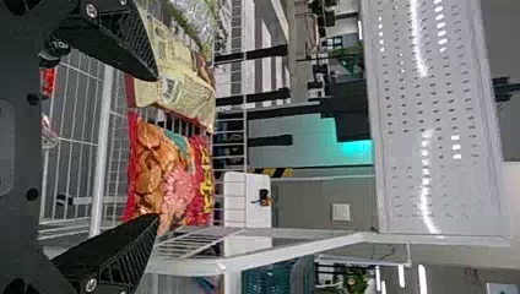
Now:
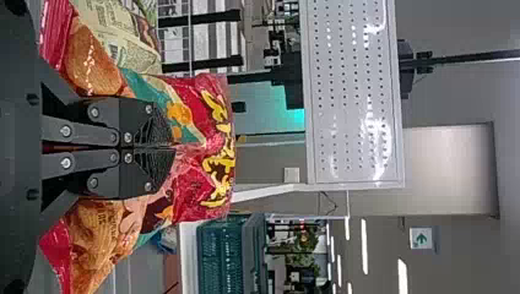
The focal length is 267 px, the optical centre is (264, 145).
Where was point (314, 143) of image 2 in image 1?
[386, 184]
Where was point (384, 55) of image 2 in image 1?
[471, 81]
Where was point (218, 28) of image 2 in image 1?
[264, 63]
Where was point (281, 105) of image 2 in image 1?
[330, 138]
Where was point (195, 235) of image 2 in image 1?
[240, 277]
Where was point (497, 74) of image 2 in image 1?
out of view
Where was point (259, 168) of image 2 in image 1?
[305, 203]
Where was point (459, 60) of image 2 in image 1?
out of view
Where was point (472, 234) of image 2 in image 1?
out of view
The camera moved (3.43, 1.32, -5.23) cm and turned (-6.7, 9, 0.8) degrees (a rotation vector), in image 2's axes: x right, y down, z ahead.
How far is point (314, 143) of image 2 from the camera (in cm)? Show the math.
In image 1: (386, 184)
Lens distortion: small
Without the rotation = (386, 184) rotated by (6.7, -9, -0.8) degrees = (338, 150)
Parallax in x = 338 - 314 = 24 px
Pixels from centre = 338 - 264 = 74 px
Depth = (focal length * move right - pixels from centre * move ahead) / parallax = (267 * 3.43 - 74 * (-5.23)) / 24 = (915.81 - (-387.02)) / 24 = 1302.83 / 24 = 54.3 cm
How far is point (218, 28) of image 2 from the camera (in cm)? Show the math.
In image 1: (264, 63)
Lens distortion: small
Without the rotation = (264, 63) rotated by (6.7, -9, -0.8) degrees = (219, 26)
Parallax in y = 26 - 28 = -2 px, too small to triangulate
Depth ~ 421.1 cm
